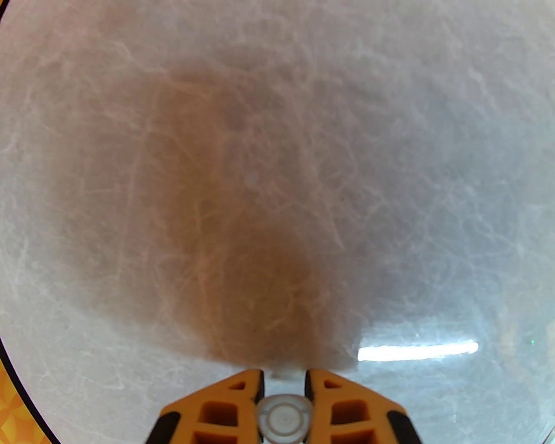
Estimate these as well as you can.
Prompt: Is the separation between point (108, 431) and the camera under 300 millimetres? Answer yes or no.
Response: Yes

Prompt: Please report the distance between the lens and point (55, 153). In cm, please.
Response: Approximately 8.8 centimetres

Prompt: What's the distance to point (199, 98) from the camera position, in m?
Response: Approximately 0.080 metres

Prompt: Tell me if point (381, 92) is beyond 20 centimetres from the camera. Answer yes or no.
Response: No

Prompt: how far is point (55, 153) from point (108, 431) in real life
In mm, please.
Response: Approximately 169 millimetres

